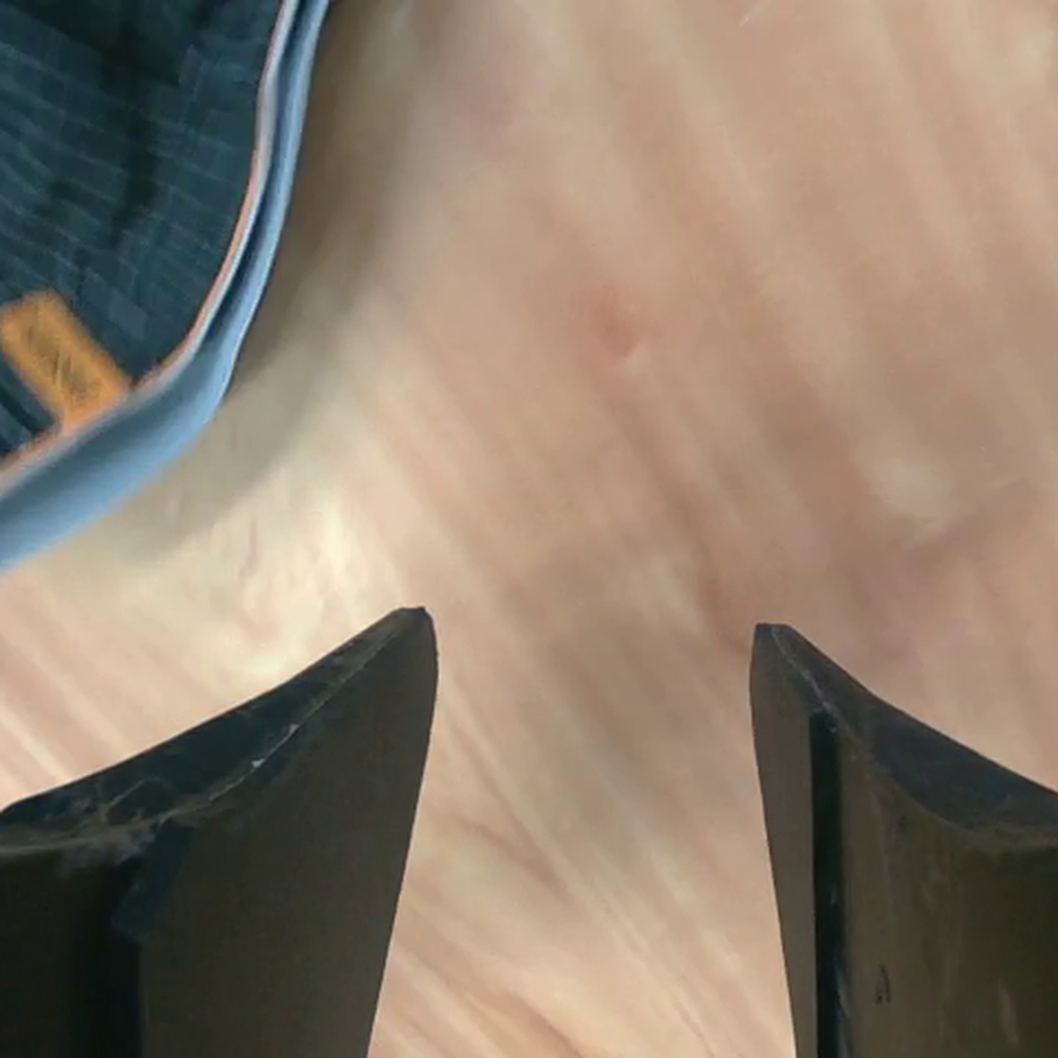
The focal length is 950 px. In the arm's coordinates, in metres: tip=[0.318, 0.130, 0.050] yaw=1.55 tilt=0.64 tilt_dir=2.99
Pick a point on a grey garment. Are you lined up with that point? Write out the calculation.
Grey garment: pixel (95, 468)
Spot straight below the gripper: (580, 570)
Offset right in the picture ≈ -0.078 m
Offset up in the picture ≈ 0.026 m
Picture right, in the arm's axes = (cos(yaw), sin(yaw)) = (cos(1.55), sin(1.55)) = (0.021, 1.000)
Picture up, in the arm's axes = (-sin(yaw), cos(yaw)) = (-1.000, 0.021)
Move = offset right × picture right + offset up × picture up = -0.078 × (0.021, 1.000) + 0.026 × (-1.000, 0.021) = (-0.028, -0.077) m
Target = tip + move = (0.318, 0.130) + (-0.028, -0.077) = (0.290, 0.053) m
Distance to move = √((-0.028)² + (-0.077)²) = 0.082 m
Lined up (within 0.02 m)? 0.082 ≥ 0.02, so no
